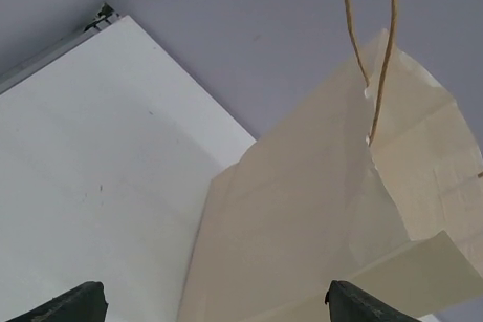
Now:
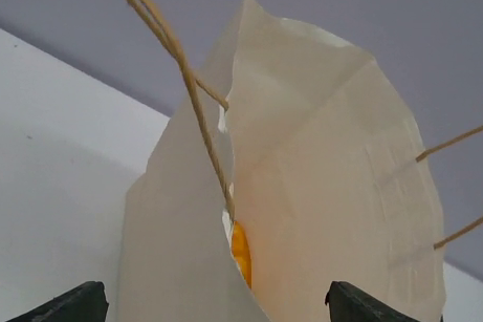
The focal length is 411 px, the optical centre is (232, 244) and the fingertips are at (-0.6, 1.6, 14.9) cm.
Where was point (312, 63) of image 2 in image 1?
[411, 94]
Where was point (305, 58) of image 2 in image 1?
[407, 88]
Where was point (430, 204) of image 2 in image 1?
out of view
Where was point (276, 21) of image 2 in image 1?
[397, 53]
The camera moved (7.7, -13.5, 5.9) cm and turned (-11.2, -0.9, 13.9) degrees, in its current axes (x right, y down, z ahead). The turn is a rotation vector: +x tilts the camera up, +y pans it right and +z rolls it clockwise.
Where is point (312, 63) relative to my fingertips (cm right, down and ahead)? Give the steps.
Match in image 1: (411, 94)
Lens distortion: small
Without the rotation = (411, 94) rotated by (11.2, 0.9, -13.9) degrees = (382, -52)
Shift in y = -52 - 63 = -115 px
Pixels from centre = -52 - 244 = -296 px
Depth = (focal length · move down - pixels from centre · move ahead) / shift = (411 · (-13.5) - (-296) · 5.9) / (-115) = (-5548.5 - (-1746.4)) / (-115) = -3802.1 / (-115) = 33.1 cm
Right of the camera = (x - centre x) · depth / focal length = (312 - 232) · 33.1 / 411 = 6.4 cm
Down from the camera = (y - centre y) · depth / focal length = (63 - 244) · 33.1 / 411 = -14.6 cm
Offset = (right, down, depth) - fingertips = (6.4, -14.6, 33.1) - (-0.6, 1.6, 14.9) = (7.0, -16.2, 18.2) cm
Would closing now pinch that exact spot? no
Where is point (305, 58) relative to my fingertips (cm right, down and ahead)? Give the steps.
Match in image 1: (407, 88)
Lens distortion: small
Without the rotation = (407, 88) rotated by (11.2, 0.9, -13.9) degrees = (377, -58)
Shift in y = -58 - 58 = -116 px
Pixels from centre = -58 - 244 = -302 px
Depth = (focal length · move down - pixels from centre · move ahead) / shift = (411 · (-13.5) - (-302) · 5.9) / (-116) = (-5548.5 - (-1781.8)) / (-116) = -3766.7 / (-116) = 32.5 cm
Right of the camera = (x - centre x) · depth / focal length = (305 - 232) · 32.5 / 411 = 5.8 cm
Down from the camera = (y - centre y) · depth / focal length = (58 - 244) · 32.5 / 411 = -14.7 cm
Offset = (right, down, depth) - fingertips = (5.8, -14.7, 32.5) - (-0.6, 1.6, 14.9) = (6.4, -16.3, 17.6) cm
Would closing now pinch that exact spot? no
